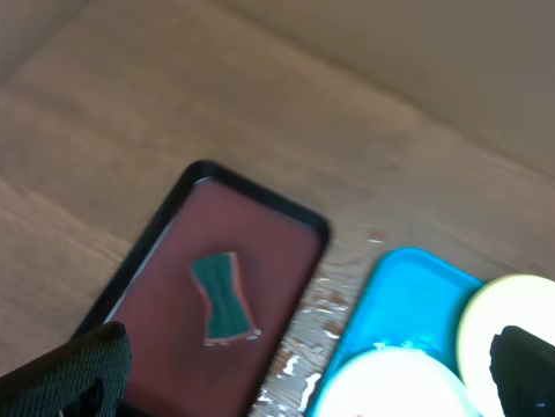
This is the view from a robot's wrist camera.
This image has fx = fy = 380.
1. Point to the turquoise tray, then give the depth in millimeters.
405,289, 457 mm
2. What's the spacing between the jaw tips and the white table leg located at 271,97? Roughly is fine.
I can't answer that: there isn't a white table leg in the photo.
